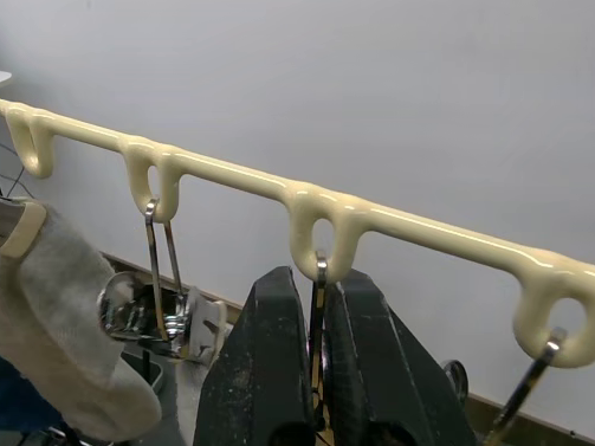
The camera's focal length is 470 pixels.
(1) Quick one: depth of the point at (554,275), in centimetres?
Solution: 8.3cm
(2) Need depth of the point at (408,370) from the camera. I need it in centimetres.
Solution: 6.8cm
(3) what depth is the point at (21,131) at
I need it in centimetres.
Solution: 12.4cm
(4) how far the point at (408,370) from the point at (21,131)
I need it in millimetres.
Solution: 119mm
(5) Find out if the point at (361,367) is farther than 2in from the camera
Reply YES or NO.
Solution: YES
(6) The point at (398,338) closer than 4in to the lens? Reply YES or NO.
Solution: YES
